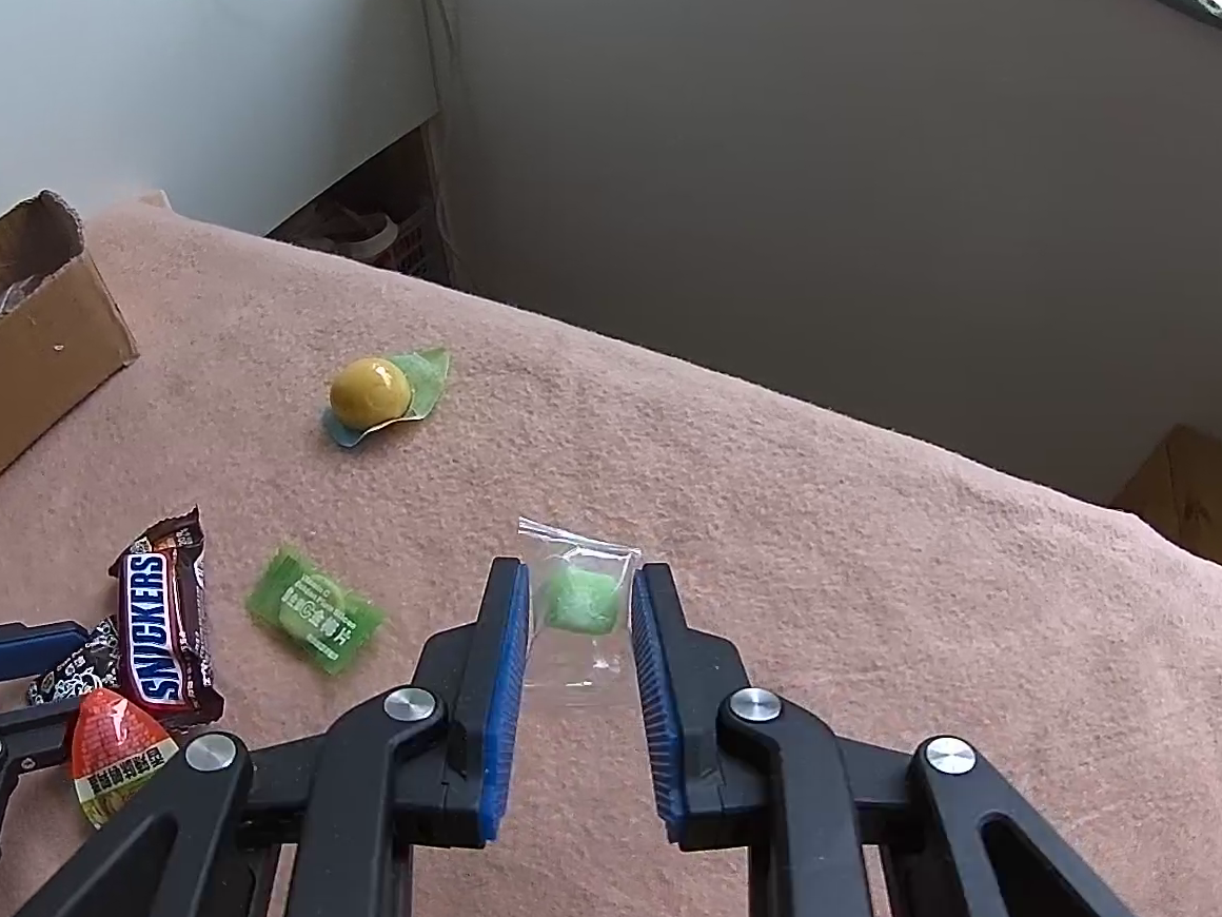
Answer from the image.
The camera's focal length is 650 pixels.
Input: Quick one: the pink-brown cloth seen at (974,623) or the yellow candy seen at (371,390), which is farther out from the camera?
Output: the yellow candy
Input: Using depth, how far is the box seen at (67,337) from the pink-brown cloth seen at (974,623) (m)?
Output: about 0.372m
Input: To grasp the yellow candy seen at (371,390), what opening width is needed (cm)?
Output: about 3.0cm
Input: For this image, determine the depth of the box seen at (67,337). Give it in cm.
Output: about 22.9cm
